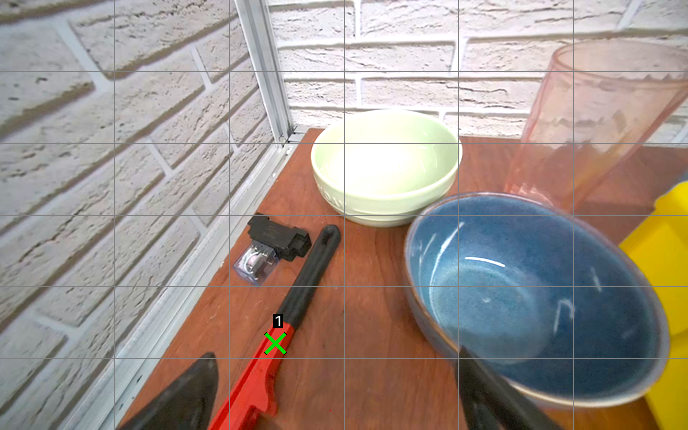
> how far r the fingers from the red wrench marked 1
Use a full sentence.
The gap between the jaw tips and the red wrench marked 1 is about 4.7 inches.
